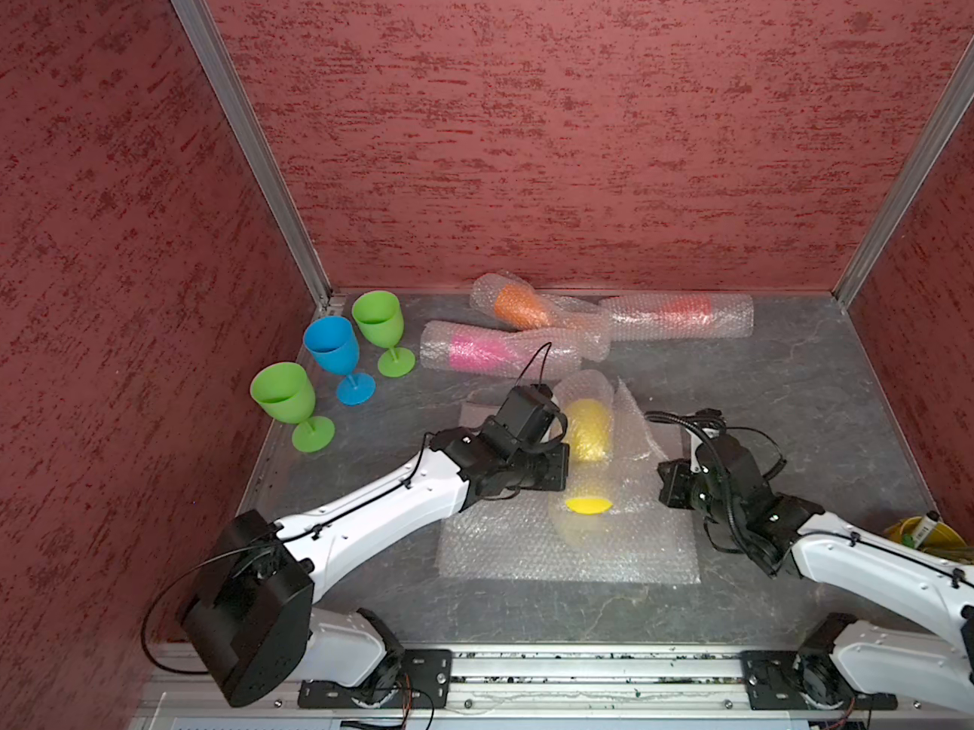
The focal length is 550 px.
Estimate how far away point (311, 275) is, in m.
1.203
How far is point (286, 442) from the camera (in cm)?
101.4
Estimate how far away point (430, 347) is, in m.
1.037
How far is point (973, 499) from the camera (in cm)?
88.9
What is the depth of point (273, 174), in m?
1.011
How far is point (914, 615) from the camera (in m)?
0.501
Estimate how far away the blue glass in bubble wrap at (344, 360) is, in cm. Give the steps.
True size ≈ 19.4 cm
Endpoints: (321, 315), (366, 405)
Size in pixels = √((366 − 321)² + (405 − 315)²) = 101 px
Depth = focal length × true size / size in pixels = 550 × 19.4 / 101 = 105.6 cm
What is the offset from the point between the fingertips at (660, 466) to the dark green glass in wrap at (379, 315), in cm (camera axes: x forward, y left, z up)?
15.2, 50.0, 25.1
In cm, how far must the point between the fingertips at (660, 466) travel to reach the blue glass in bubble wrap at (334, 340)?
60.7
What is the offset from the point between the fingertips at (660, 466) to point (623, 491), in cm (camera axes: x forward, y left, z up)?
-3.2, 6.2, -3.1
